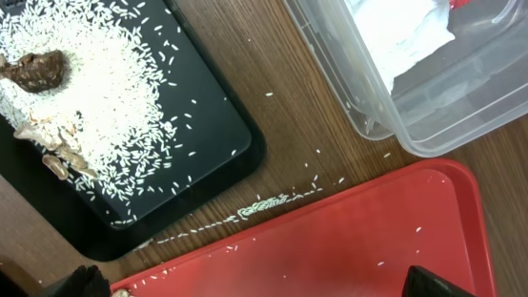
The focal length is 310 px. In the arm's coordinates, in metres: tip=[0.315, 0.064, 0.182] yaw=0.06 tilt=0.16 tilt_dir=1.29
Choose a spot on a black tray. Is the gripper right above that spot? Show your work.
Black tray: at (224, 133)
Where the gripper would land: (244, 145)
Error right in the picture ≈ -0.017 m
Error up in the picture ≈ 0.011 m
Picture right, in the arm's axes = (cos(yaw), sin(yaw)) = (cos(0.06), sin(0.06)) = (0.998, 0.060)
Picture up, in the arm's axes = (-sin(yaw), cos(yaw)) = (-0.060, 0.998)
Move = error right × picture right + error up × picture up = -0.017 × (0.998, 0.060) + 0.011 × (-0.060, 0.998) = (-0.018, 0.010) m
Target = tip + move = (0.315, 0.064) + (-0.018, 0.010) = (0.297, 0.074) m
Distance to move = √((-0.018)² + 0.010²) = 0.021 m
Lined up (within 0.02 m)? 0.021 ≥ 0.02, so no
